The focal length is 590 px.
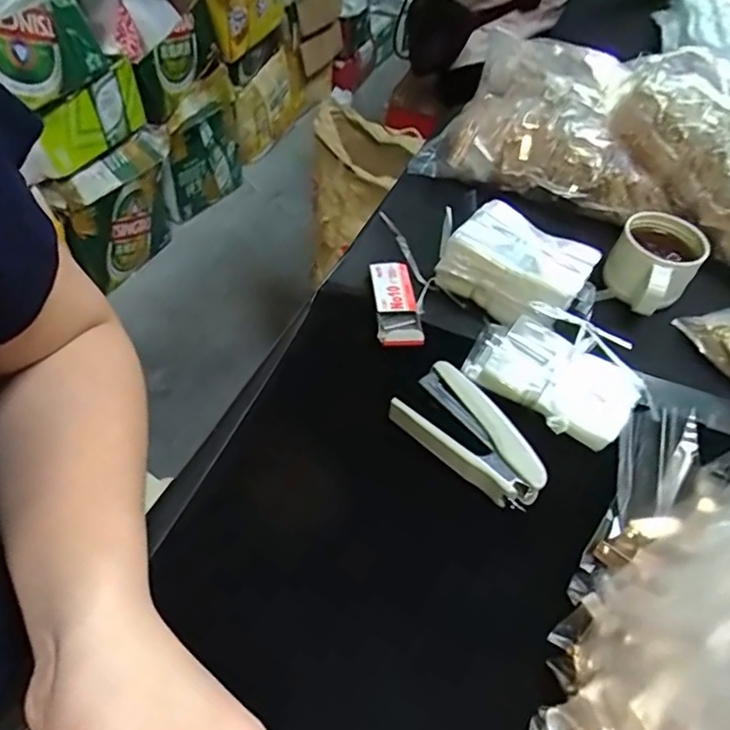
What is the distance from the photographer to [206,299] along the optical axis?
1.598 m

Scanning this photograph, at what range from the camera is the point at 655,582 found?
0.991 ft

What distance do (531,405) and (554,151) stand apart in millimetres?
255

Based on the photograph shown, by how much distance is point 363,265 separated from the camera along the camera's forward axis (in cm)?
45.4

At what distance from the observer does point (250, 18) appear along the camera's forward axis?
1624 millimetres

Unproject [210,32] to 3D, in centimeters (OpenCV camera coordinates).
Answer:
(-39.9, -85.7, 151.0)

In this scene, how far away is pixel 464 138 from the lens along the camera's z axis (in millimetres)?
535

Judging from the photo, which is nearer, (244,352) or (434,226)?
(434,226)

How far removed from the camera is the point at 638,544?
12.76 inches

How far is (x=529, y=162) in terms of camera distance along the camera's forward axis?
1.715ft

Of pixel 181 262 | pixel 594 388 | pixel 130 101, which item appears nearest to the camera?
pixel 594 388

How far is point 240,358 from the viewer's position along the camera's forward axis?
151.0cm

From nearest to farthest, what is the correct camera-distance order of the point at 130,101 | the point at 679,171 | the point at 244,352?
the point at 679,171, the point at 130,101, the point at 244,352

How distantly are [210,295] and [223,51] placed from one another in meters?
0.643

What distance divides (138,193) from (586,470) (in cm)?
131.2

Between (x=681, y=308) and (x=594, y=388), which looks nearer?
(x=594, y=388)

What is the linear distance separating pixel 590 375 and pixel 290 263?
46.18 inches

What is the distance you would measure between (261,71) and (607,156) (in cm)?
150.3

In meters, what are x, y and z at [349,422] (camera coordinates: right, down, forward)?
(-0.011, 0.040, 0.410)

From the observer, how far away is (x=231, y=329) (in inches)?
60.53

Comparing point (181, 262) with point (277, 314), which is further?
point (181, 262)

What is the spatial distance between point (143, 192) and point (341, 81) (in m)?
1.030

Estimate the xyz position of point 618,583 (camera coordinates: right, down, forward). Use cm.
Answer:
(13.3, 11.5, 30.8)
